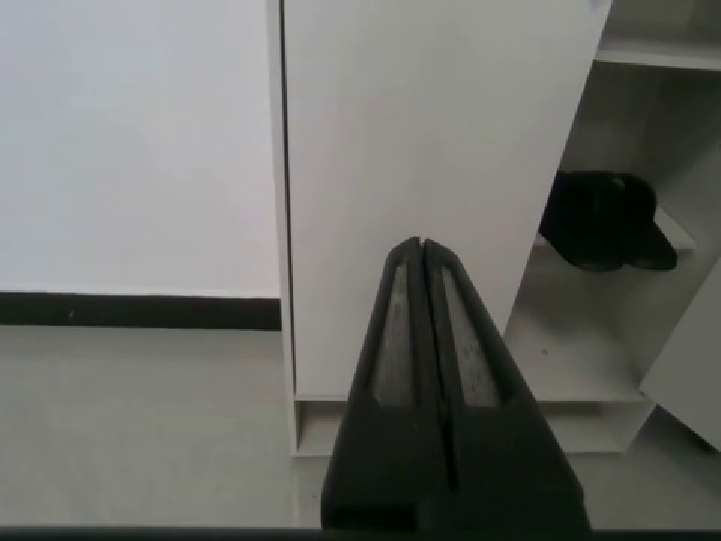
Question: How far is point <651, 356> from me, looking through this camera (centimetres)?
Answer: 65.2 cm

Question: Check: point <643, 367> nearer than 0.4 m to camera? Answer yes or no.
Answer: No

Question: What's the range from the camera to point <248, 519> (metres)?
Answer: 0.619 m

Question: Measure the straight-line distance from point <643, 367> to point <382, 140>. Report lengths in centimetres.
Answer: 52.0 cm

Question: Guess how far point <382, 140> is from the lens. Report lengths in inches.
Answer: 15.7 in

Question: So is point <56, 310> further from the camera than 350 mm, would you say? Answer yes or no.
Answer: Yes

